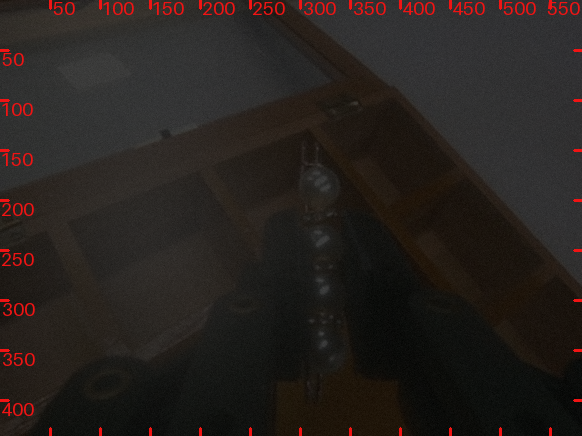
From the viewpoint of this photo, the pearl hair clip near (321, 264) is 4 in away.
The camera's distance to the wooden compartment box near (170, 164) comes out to 7 in.
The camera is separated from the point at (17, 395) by 6 in.
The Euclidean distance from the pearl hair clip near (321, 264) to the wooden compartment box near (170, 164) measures 4 in.
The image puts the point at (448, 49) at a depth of 14 in.
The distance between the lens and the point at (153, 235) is 8 in.
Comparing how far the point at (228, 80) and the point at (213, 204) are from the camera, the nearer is the point at (213, 204).
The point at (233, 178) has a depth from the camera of 8 in.
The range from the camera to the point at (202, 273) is 8 in.
